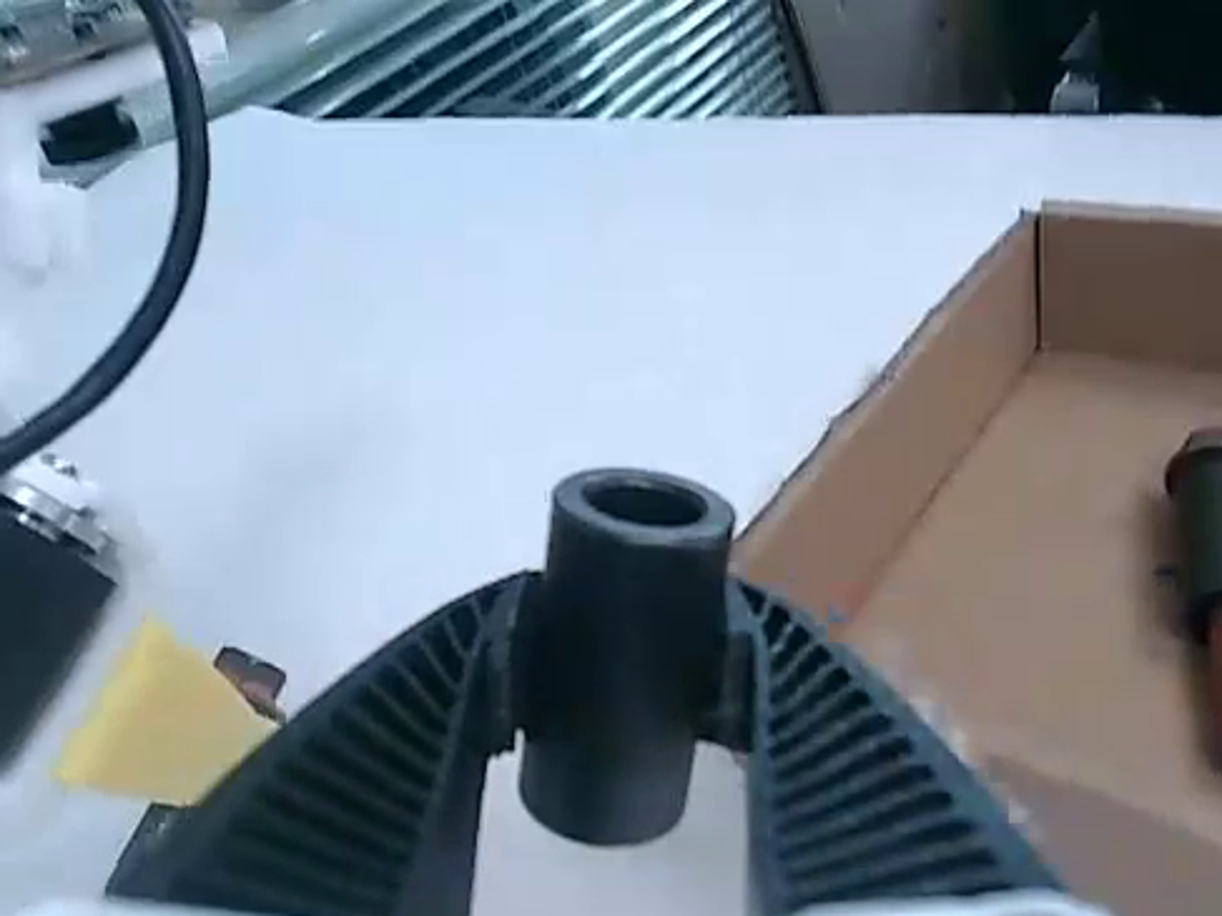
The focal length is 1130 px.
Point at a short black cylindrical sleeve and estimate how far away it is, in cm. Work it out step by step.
Location: (633, 698)
Edge pixels: (534, 638), (723, 679)
Span in the image = sqrt((723 - 534)^2 + (679 - 638)^2) = 193 px
Physical span ≈ 2.0 cm
Depth = focal length * physical span / span in the image = 1130 * 2.0 / 193 = 11.7 cm
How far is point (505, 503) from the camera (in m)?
0.30
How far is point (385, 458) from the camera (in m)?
0.34
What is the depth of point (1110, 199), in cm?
34.3
